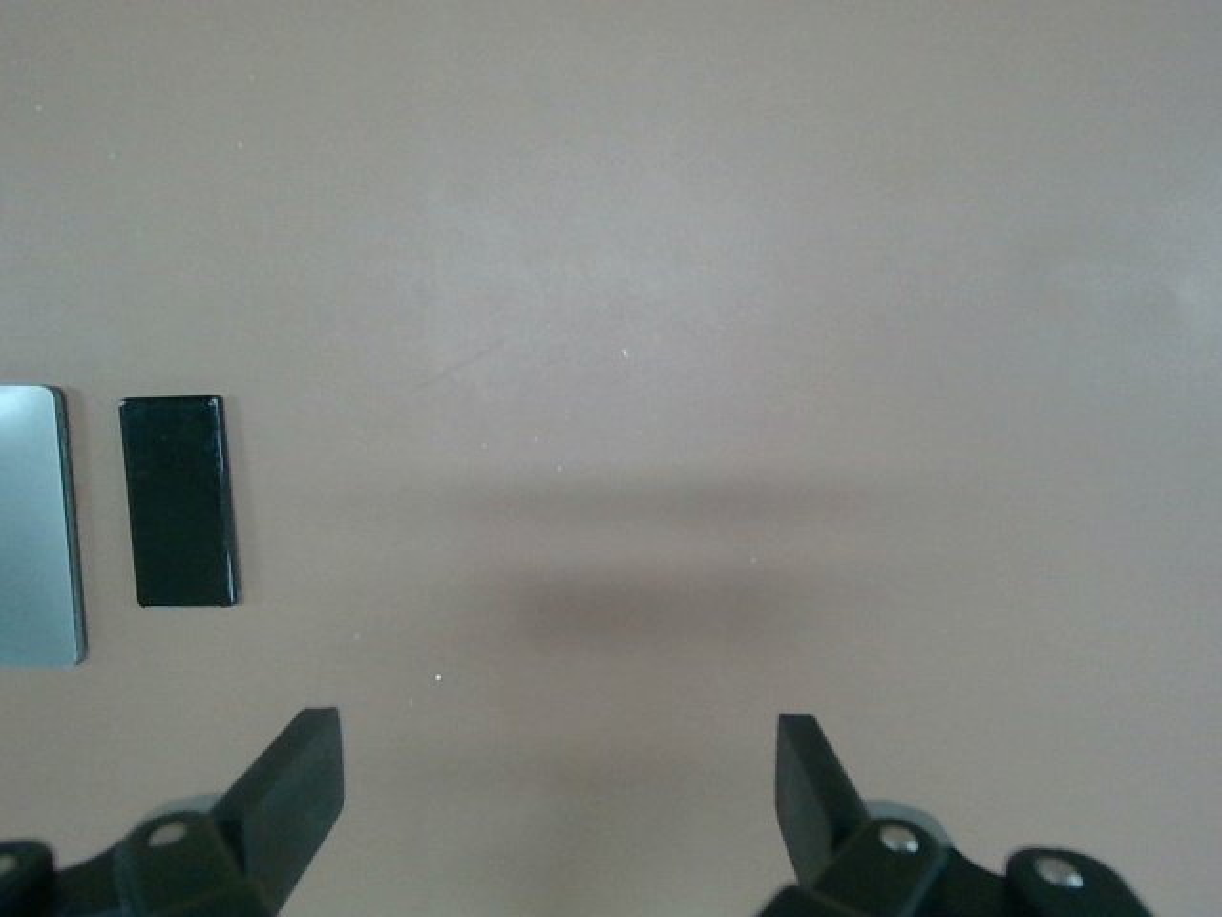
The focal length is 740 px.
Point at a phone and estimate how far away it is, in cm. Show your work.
Position in the image: (180, 501)
Edges: (170, 398), (190, 607)
Size in the image = sqrt((190 - 170)^2 + (607 - 398)^2) = 210 px
Physical size ≈ 15.7 cm
Depth = focal length * physical size / size in the image = 740 * 15.7 / 210 = 55.3 cm
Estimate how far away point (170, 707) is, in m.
0.566
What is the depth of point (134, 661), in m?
0.561
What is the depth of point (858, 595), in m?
0.558
